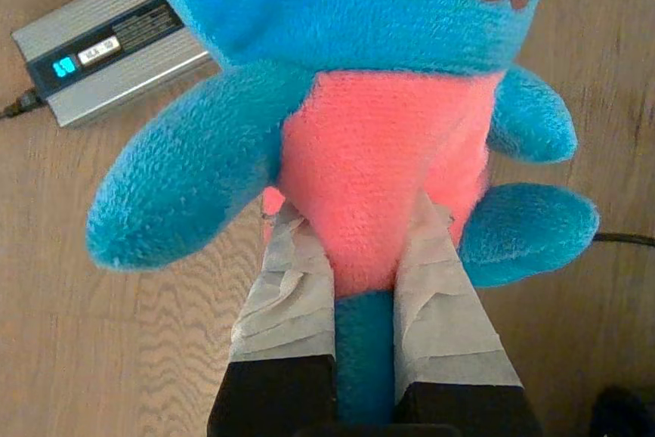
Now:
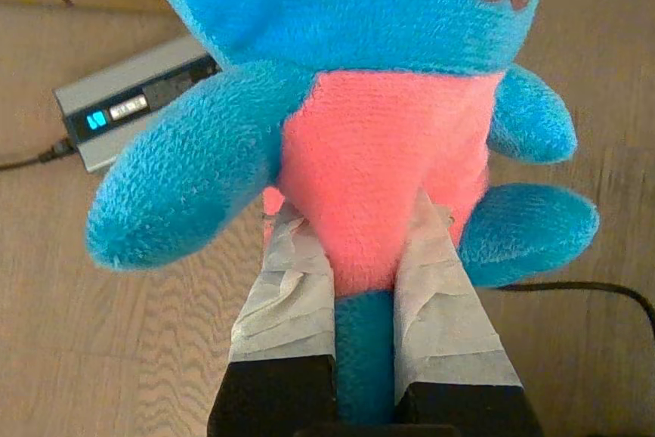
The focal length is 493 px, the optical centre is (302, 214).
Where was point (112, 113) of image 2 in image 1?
[82, 59]
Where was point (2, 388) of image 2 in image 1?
[2, 353]
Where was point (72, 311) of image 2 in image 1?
[63, 274]
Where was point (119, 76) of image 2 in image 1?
[85, 13]
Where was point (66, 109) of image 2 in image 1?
[28, 55]
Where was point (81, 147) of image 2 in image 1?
[49, 99]
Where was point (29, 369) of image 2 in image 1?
[26, 334]
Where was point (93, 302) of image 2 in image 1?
[84, 265]
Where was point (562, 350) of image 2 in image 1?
[585, 300]
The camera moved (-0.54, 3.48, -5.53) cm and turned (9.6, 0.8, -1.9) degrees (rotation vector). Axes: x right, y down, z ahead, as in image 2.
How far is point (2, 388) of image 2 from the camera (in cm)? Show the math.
Same point in image 1: (2, 353)
Lens distortion: small
Without the rotation = (2, 353) rotated by (-9.6, -0.8, 1.9) degrees = (-33, 438)
Parallax in y = 438 - 388 = 50 px
Pixels from centre = 438 - 214 = 224 px
Depth = (focal length * move down - pixels from centre * move ahead) / parallax = (493 * 3.48 - 224 * (-5.53)) / 50 = (1715.64 - (-1238.72)) / 50 = 2954.36 / 50 = 59.1 cm
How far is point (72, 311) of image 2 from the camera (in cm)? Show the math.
Same point in image 1: (63, 274)
Lens distortion: small
Without the rotation = (63, 274) rotated by (-9.6, -0.8, 1.9) degrees = (43, 353)
Parallax in y = 353 - 311 = 42 px
Pixels from centre = 353 - 214 = 139 px
Depth = (focal length * move down - pixels from centre * move ahead) / parallax = (493 * 3.48 - 139 * (-5.53)) / 42 = (1715.64 - (-768.67)) / 42 = 2484.31 / 42 = 59.2 cm
